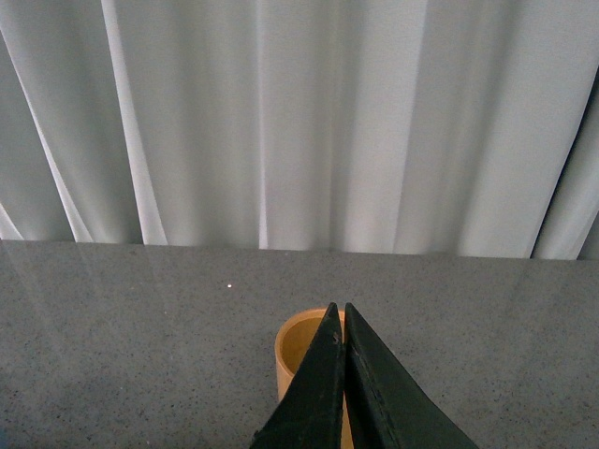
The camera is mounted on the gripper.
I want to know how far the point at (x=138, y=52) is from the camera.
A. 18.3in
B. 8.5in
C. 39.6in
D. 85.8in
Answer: A
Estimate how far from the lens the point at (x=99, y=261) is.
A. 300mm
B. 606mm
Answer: B
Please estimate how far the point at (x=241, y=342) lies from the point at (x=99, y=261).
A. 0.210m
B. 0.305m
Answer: B
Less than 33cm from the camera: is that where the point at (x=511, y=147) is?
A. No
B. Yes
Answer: A
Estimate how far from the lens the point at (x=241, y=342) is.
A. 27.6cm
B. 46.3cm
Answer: B
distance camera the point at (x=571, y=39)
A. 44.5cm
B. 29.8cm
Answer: A
